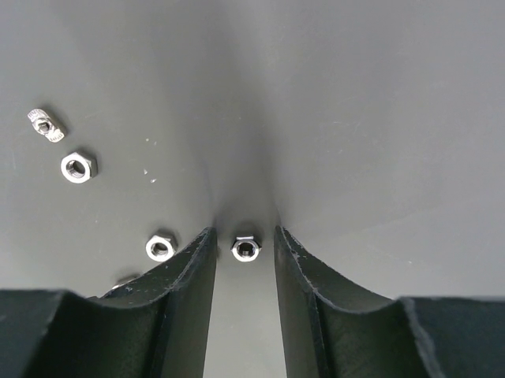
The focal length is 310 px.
Camera distance of the small silver nut seen at <80, 167> (millimeters)? Roughly is fine.
about 140 millimetres
How wide does the hand have to open to take the small silver nut seen at <80, 167> (millimeters)? Roughly is fine.
about 16 millimetres
